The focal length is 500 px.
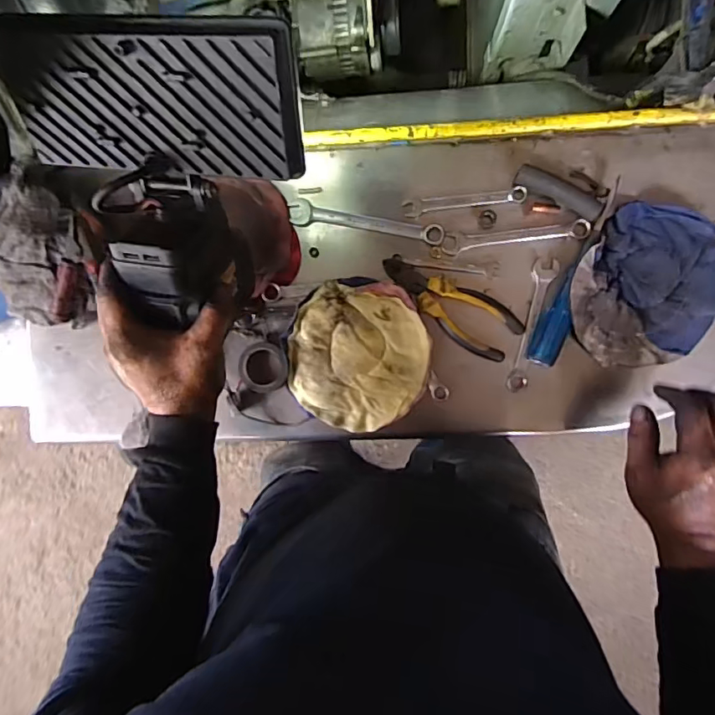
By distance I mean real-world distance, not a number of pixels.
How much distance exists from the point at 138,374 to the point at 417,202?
1.068 feet

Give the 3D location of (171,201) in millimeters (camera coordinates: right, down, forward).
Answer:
(-148, -124, 401)

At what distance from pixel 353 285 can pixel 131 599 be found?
0.349 m

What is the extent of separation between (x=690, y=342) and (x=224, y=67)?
498 millimetres

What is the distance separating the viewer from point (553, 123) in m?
0.522

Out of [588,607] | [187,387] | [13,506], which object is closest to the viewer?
[187,387]

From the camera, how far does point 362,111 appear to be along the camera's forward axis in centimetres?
70.4

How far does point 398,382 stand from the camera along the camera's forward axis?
21.28 inches

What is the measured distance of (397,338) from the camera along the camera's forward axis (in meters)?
0.532

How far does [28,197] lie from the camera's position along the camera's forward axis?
54.8 cm

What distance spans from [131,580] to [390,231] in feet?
1.315

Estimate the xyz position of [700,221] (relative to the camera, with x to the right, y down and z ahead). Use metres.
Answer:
(0.342, -0.136, 0.503)

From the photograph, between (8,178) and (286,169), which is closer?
(286,169)

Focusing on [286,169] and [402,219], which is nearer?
[286,169]

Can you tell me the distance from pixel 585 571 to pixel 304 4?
1413 millimetres

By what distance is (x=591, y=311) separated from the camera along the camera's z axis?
20.07 inches

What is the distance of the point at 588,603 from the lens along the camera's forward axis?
1336 millimetres

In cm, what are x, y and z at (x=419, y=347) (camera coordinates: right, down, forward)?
(6.6, -1.1, 53.1)

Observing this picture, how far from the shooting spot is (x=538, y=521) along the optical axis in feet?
1.890

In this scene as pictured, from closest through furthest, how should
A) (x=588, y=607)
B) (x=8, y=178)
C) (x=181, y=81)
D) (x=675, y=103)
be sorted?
(x=181, y=81), (x=675, y=103), (x=8, y=178), (x=588, y=607)

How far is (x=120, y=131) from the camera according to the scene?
1.227 feet

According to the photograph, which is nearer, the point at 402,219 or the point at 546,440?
the point at 402,219

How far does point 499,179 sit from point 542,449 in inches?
40.64
